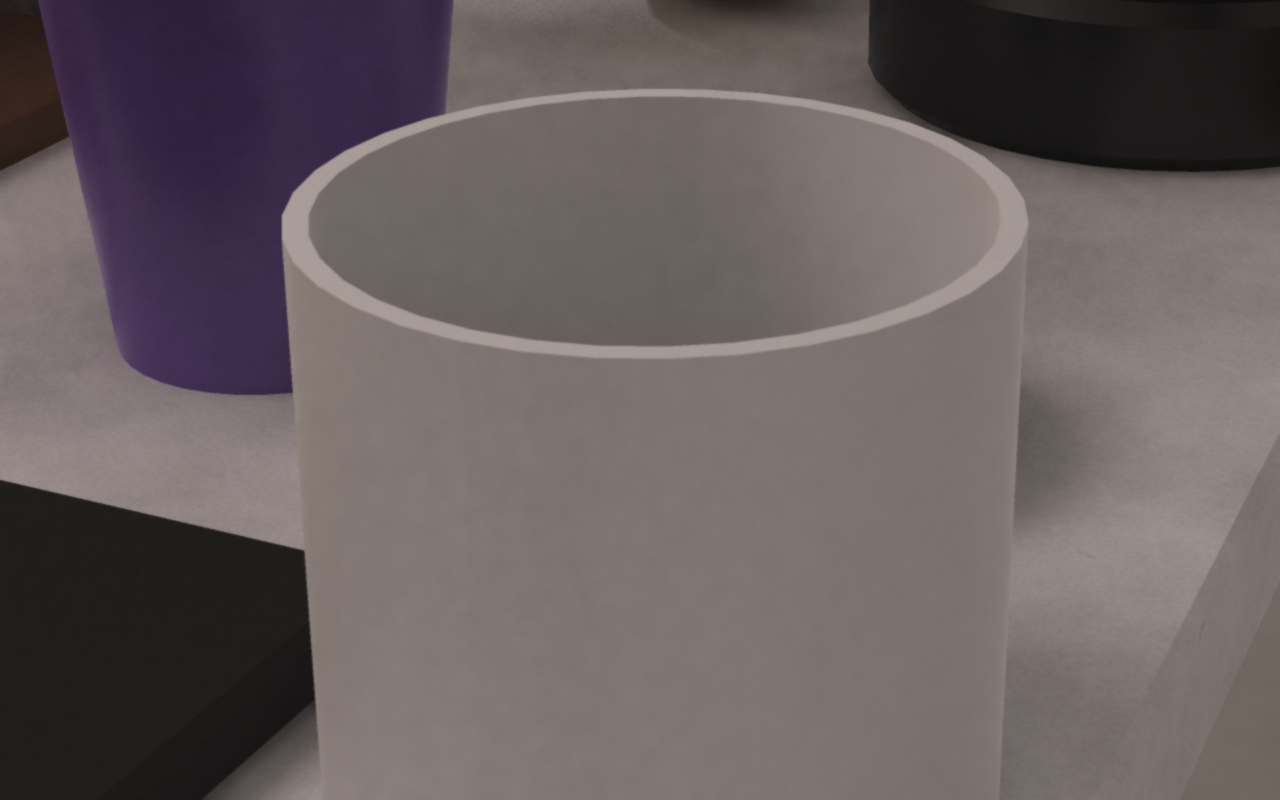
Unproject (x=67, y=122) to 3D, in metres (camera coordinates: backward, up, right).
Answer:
(-0.454, 0.046, -0.095)

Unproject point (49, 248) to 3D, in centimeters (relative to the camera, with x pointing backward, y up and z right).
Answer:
(-51.9, 2.9, -11.3)

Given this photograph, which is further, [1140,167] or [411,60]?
[1140,167]

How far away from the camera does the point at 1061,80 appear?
54.5 cm

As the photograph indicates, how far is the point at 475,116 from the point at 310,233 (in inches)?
1.47

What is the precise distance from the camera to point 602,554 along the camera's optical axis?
28.3 centimetres

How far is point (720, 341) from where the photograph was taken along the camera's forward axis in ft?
1.184

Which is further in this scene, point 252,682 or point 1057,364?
point 1057,364

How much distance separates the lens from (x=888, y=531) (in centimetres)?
29.1

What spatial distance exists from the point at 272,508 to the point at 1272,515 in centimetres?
15.8

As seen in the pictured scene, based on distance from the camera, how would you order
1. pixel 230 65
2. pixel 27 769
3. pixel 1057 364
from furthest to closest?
pixel 1057 364 > pixel 230 65 > pixel 27 769

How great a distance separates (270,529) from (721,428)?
5.97 inches

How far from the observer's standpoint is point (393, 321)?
0.927 feet

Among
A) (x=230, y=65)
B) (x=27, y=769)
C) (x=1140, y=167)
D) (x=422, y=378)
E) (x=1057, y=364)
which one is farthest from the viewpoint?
(x=1140, y=167)

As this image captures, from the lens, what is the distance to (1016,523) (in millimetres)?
412

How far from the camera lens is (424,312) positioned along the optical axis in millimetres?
346

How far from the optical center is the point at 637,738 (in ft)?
0.959

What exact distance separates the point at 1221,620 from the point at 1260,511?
0.084 ft

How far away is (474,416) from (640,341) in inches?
3.28

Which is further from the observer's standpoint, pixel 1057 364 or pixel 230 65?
pixel 1057 364

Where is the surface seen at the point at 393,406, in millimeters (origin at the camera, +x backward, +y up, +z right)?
(-287, -1, -26)

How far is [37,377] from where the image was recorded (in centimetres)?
46.5

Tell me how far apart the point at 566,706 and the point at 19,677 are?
9.3 cm
